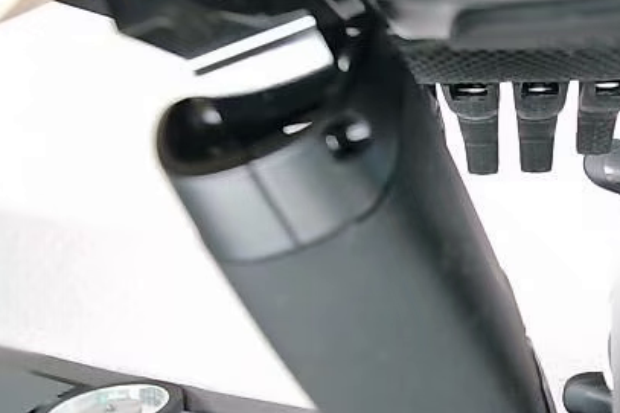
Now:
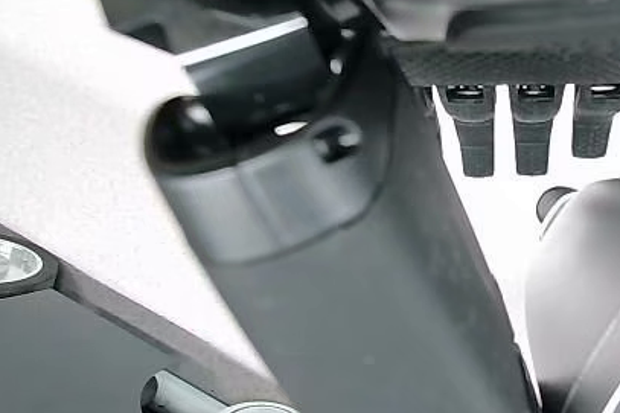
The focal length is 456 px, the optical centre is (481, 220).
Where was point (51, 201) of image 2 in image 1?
[159, 336]
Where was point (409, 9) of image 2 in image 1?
on the gripper
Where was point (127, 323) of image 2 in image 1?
out of view
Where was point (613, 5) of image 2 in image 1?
on the gripper
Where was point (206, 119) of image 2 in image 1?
on the gripper
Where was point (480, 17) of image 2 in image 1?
on the gripper
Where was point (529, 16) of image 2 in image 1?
on the gripper
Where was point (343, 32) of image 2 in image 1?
on the gripper
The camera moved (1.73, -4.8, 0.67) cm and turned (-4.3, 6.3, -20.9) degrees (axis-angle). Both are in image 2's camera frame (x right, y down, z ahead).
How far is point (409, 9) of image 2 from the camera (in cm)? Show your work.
Same point in image 1: it moves with the camera, so can't triangulate
Estimated depth ≈ 5.9 cm
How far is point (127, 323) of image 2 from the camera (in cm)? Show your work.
Same point in image 1: out of view, so can't triangulate
Estimated depth ≈ 64.8 cm
